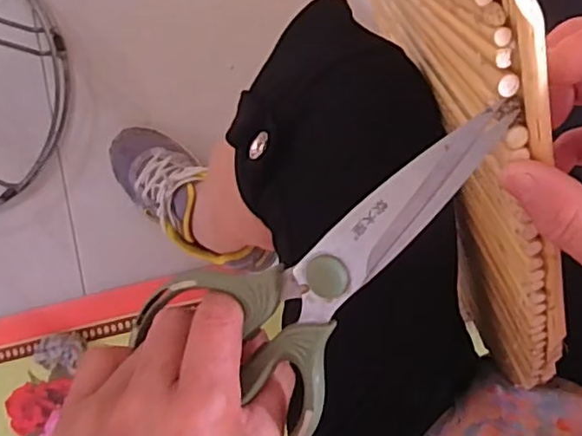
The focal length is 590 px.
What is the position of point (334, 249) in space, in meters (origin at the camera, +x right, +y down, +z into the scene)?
(0.017, 0.012, 0.226)

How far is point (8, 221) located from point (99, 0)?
323mm

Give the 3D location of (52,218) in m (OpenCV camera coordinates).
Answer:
(-0.326, 0.001, 0.838)

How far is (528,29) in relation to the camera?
16.9 centimetres

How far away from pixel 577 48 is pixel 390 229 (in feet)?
0.285

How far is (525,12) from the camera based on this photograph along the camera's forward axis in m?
0.168

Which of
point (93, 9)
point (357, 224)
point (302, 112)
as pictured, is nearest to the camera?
point (357, 224)

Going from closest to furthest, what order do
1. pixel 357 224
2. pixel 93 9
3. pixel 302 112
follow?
pixel 357 224 → pixel 302 112 → pixel 93 9

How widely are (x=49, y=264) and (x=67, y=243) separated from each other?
0.124ft

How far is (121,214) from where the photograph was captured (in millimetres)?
852

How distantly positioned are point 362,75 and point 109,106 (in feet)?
1.841

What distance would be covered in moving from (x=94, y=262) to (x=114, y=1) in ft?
1.158

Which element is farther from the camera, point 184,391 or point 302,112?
point 302,112

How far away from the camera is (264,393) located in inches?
10.24

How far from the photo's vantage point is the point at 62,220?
83.8 cm

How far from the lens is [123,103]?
817 mm

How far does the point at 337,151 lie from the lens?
1.139 feet

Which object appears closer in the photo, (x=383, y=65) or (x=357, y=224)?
(x=357, y=224)

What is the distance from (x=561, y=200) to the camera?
0.185 m

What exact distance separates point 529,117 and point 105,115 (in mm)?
717

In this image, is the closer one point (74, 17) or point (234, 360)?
point (234, 360)

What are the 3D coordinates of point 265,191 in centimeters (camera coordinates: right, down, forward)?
(-1.4, -1.6, 35.6)

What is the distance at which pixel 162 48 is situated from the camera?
80.7 cm
